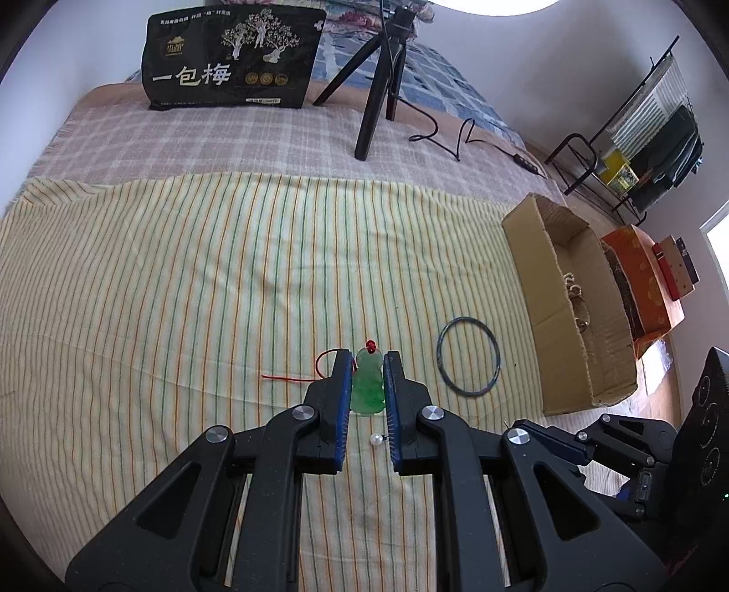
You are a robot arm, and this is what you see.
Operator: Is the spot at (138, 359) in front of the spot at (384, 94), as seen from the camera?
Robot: yep
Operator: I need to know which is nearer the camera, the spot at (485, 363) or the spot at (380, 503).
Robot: the spot at (380, 503)
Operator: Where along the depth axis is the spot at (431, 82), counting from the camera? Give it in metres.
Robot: 0.619 meters
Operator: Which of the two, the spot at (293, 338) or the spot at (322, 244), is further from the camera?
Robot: the spot at (322, 244)
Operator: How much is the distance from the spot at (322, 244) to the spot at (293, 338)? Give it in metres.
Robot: 0.082 meters
